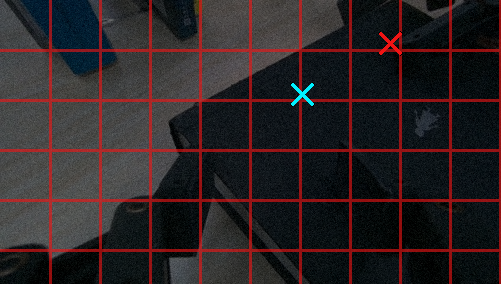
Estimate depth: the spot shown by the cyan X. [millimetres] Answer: 127
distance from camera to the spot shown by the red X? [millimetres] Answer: 163
